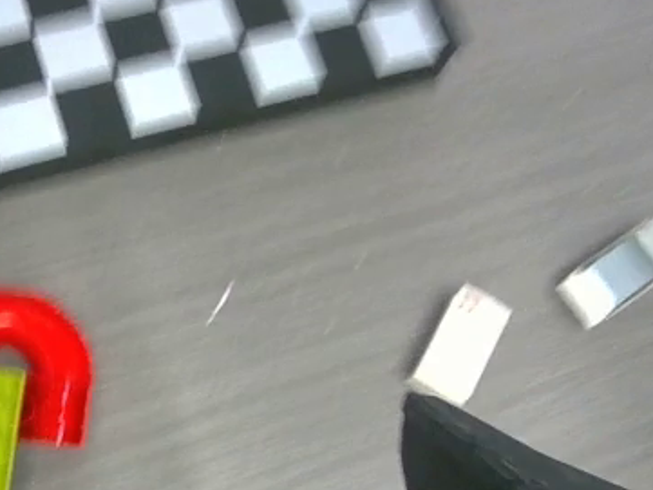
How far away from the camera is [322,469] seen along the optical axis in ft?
1.352

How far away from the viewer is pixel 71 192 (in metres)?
0.426

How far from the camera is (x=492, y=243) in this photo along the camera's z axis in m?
0.480

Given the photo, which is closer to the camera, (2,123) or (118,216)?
(2,123)

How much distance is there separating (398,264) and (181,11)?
0.614 ft

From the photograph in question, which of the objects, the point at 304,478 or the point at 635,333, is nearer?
the point at 304,478

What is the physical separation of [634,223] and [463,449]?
0.426 meters

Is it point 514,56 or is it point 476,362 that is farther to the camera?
point 514,56

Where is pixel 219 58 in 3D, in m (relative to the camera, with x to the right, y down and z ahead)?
(-0.060, -0.101, 0.433)

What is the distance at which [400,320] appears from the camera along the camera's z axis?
1.478ft

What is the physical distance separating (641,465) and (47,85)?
385 millimetres

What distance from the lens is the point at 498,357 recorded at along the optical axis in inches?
18.03

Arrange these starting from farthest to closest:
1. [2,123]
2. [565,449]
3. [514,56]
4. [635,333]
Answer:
[514,56], [635,333], [565,449], [2,123]

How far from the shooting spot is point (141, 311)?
1.360 feet

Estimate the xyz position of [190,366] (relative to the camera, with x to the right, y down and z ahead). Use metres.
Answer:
(-0.073, 0.065, 0.412)

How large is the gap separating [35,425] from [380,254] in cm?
21.5

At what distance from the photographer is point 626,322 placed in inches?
19.09

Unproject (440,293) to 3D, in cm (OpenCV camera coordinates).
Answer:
(6.3, 2.9, 46.2)

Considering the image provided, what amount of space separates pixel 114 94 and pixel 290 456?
0.701ft

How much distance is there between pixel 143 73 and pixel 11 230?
0.112 meters

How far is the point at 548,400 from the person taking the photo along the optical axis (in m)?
0.457

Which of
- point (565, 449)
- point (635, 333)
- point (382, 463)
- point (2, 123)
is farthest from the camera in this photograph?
point (635, 333)

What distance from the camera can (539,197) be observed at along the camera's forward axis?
1.633ft
